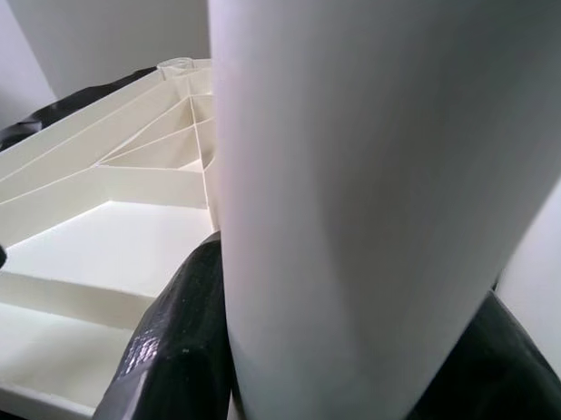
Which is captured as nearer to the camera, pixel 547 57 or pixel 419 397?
pixel 547 57

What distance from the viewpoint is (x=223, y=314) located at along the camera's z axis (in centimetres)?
6.2

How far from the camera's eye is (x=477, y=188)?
4.8 cm

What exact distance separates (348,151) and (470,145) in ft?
0.049

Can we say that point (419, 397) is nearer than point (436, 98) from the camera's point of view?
No

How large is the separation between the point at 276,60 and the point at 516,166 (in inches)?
1.33

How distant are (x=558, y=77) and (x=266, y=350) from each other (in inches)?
2.05

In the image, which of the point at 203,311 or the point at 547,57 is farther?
the point at 203,311

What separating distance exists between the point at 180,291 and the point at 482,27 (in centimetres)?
5.7

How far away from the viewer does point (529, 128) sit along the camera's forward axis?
1.75 inches

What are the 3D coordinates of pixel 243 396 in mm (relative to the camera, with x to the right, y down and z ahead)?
(-6, 32, 64)

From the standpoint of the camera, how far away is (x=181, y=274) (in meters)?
0.069

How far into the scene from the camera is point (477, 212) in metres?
0.050

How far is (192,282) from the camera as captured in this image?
0.065 metres

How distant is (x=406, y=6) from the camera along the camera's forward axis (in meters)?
0.039

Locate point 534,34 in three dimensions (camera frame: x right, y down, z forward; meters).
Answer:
(0.027, -0.019, 0.039)

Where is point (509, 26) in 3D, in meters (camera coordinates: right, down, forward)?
(0.024, -0.019, 0.039)

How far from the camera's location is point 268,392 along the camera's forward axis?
59 mm

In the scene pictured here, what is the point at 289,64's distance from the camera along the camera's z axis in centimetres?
4.5
